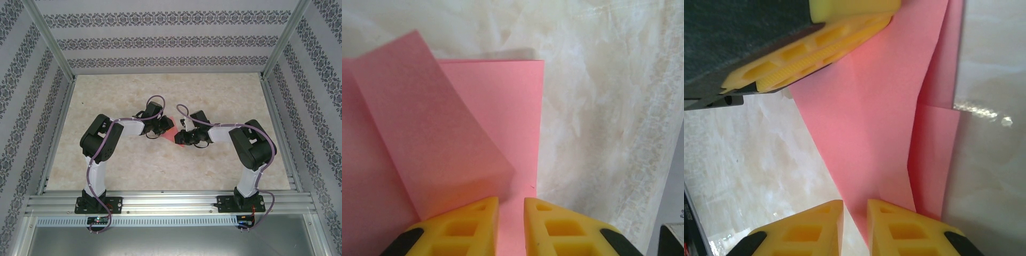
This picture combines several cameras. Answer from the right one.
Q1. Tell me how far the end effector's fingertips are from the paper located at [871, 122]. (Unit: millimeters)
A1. 39 mm

